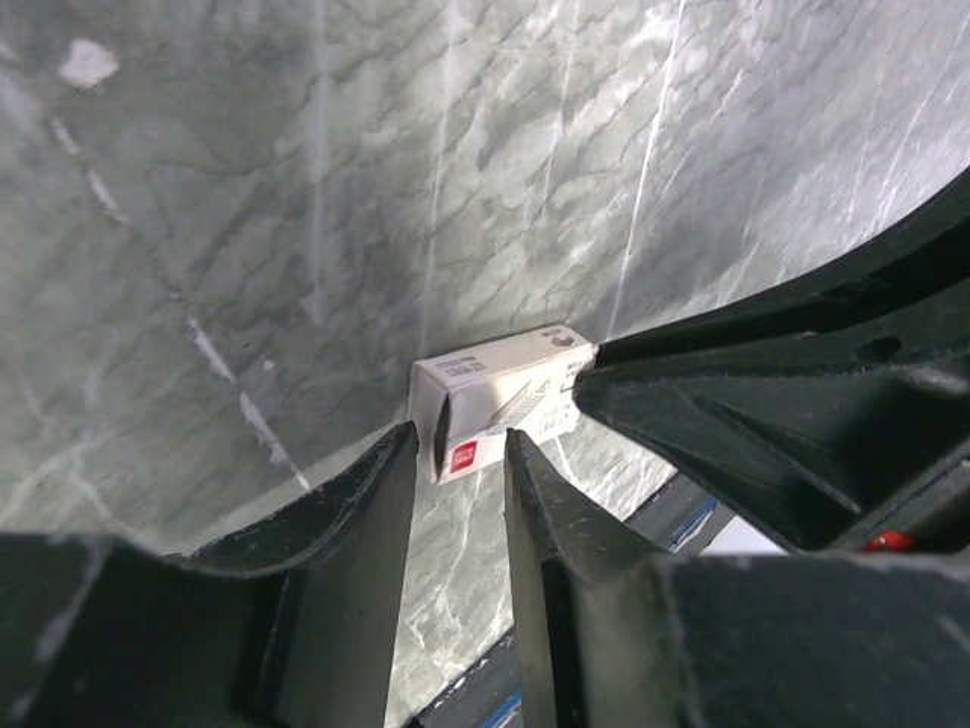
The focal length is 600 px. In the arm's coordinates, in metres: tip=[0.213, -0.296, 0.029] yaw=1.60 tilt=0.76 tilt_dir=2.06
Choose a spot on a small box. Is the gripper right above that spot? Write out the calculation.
Small box: pixel (482, 390)
Going straight down, the gripper lands at: (453, 433)
Error right in the image ≈ 0.009 m
Error up in the image ≈ 0.009 m
Image right, in the arm's axes = (cos(yaw), sin(yaw)) = (cos(1.60), sin(1.60)) = (-0.029, 1.000)
Image up, in the arm's axes = (-sin(yaw), cos(yaw)) = (-1.000, -0.029)
Move = error right × image right + error up × image up = 0.009 × (-0.029, 1.000) + 0.009 × (-1.000, -0.029) = (-0.009, 0.009) m
Goal = tip + move = (0.213, -0.296) + (-0.009, 0.009) = (0.204, -0.287) m
Length of the move = √((-0.009)² + 0.009²) = 0.013 m
Lined up (within 0.02 m)? 0.013 < 0.02, so yes
